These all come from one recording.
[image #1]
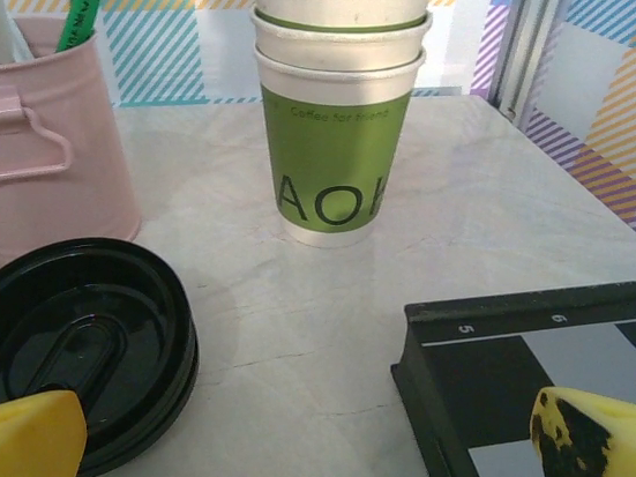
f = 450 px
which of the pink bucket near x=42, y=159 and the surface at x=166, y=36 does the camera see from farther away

Farther: the surface at x=166, y=36

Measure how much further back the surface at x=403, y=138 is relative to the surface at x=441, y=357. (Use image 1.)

23.6cm farther.

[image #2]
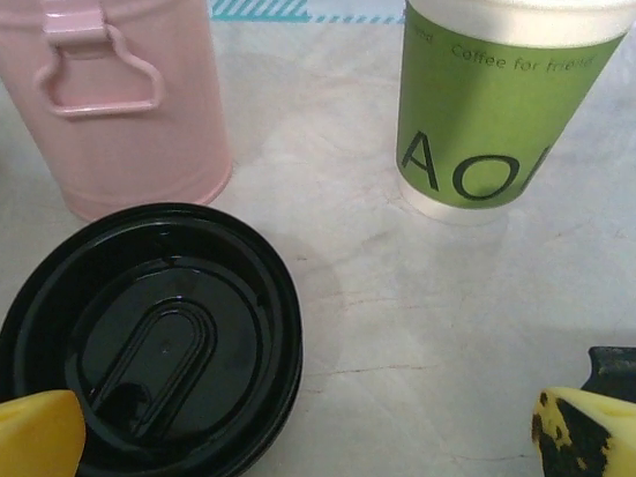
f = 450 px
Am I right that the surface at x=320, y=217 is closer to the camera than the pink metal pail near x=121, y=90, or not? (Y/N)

N

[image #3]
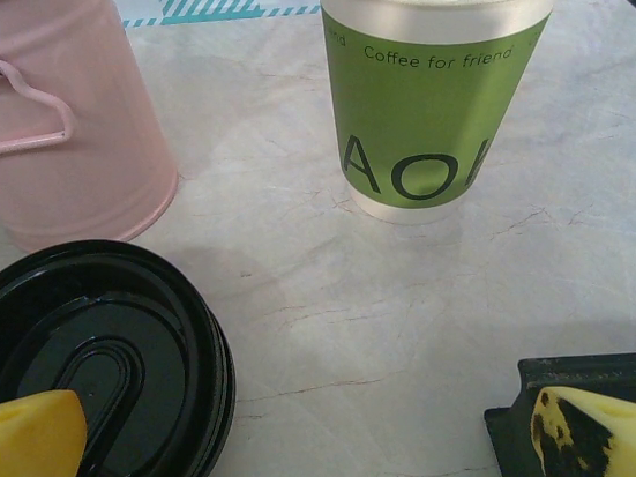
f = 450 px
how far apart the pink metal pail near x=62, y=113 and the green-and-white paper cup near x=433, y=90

Straight line: 12.9cm.

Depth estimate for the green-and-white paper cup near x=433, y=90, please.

The depth is 15.4cm.

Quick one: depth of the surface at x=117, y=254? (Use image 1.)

That's 18.6cm.

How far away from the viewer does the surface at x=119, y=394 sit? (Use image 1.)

Looks like 16.8cm.

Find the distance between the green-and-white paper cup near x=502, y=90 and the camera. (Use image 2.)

16.4cm.

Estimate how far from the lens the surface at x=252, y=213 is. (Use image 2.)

It's 22.9cm away.

